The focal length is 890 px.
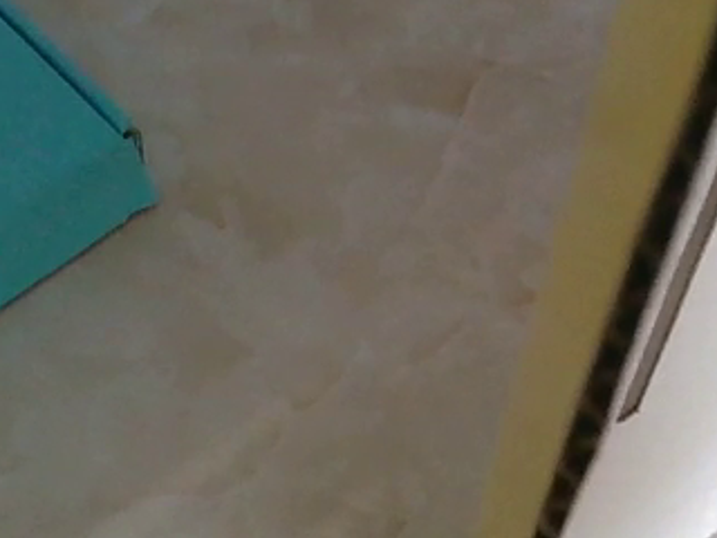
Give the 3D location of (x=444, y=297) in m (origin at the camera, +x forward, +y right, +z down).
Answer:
(0.279, 0.028, 0.009)

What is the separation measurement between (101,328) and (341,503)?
0.084 metres

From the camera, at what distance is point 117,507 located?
237mm

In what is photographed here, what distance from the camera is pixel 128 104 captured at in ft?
0.985

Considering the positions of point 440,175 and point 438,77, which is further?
point 438,77

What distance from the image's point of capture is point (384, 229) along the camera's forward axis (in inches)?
11.37

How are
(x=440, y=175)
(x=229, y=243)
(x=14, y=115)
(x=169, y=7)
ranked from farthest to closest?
1. (x=169, y=7)
2. (x=440, y=175)
3. (x=229, y=243)
4. (x=14, y=115)

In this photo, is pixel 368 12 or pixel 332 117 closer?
pixel 332 117

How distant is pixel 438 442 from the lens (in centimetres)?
25.6

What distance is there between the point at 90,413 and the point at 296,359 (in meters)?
0.058

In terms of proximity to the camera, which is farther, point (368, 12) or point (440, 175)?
point (368, 12)

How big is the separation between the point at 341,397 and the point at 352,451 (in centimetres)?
1.6

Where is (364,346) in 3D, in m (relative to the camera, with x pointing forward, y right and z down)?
(0.268, 0.002, 0.023)

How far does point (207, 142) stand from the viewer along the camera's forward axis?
0.973ft

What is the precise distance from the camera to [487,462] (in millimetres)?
254

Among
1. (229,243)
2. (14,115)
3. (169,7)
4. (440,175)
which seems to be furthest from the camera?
(169,7)

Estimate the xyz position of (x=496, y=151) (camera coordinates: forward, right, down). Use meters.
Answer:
(0.311, 0.049, -0.042)

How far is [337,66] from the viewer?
0.320m

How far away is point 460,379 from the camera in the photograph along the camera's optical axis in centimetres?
26.6

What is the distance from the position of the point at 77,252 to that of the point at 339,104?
101mm

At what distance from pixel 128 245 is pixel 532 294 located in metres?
0.126

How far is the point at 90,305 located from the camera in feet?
0.866
